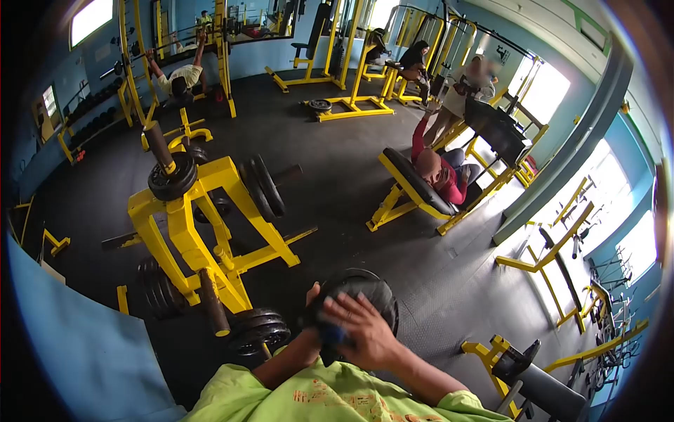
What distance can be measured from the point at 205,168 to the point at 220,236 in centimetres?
69.3

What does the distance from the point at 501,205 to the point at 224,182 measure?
301.8 cm

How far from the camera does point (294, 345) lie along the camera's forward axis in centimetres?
34.9

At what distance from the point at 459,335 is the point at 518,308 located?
950 millimetres

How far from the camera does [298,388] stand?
227 mm

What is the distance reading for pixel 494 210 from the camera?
7.114 ft

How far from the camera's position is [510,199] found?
97.02 inches

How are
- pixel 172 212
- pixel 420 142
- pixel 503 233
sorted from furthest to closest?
pixel 503 233
pixel 420 142
pixel 172 212

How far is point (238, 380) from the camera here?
0.197 m

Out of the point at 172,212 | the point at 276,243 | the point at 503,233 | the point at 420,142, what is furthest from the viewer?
the point at 503,233

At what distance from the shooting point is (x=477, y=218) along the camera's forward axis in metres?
1.968

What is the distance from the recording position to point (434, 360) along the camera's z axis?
3.987ft

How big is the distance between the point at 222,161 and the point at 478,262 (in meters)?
2.174

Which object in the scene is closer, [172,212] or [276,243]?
[172,212]

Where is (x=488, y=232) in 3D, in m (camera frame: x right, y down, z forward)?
(1.655, 0.209, 1.963)

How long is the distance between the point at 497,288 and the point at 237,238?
236.7cm

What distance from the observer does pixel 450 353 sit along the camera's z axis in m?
1.227

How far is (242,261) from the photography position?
1068 millimetres

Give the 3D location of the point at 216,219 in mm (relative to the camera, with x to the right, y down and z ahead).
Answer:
(-669, 30, 1053)

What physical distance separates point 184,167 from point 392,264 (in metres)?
1.460

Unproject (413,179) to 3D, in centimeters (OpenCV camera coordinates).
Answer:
(43.3, -19.6, 118.4)

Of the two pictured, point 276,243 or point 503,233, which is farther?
point 503,233
